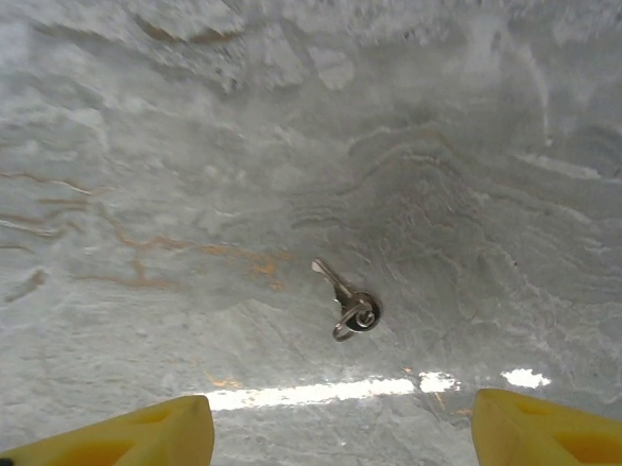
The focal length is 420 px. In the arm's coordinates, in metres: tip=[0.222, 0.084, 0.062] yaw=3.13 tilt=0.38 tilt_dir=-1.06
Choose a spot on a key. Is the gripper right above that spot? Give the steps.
Key: at (350, 303)
Where the gripper would land: (370, 338)
Offset right in the image: about -0.007 m
Offset up in the image: about 0.013 m
Image right, in the arm's axes = (cos(yaw), sin(yaw)) = (cos(3.13), sin(3.13)) = (-1.000, 0.012)
Image up, in the arm's axes = (-sin(yaw), cos(yaw)) = (-0.012, -1.000)
Move = offset right * image right + offset up * image up = -0.007 * (-1.000, 0.012) + 0.013 * (-0.012, -1.000) = (0.007, -0.013) m
New position = tip + move = (0.222, 0.084) + (0.007, -0.013) = (0.229, 0.071) m
Length of the move = sqrt(0.007^2 + (-0.013)^2) = 0.015 m
Lined up (within 0.02 m)? 0.015 < 0.02, so yes
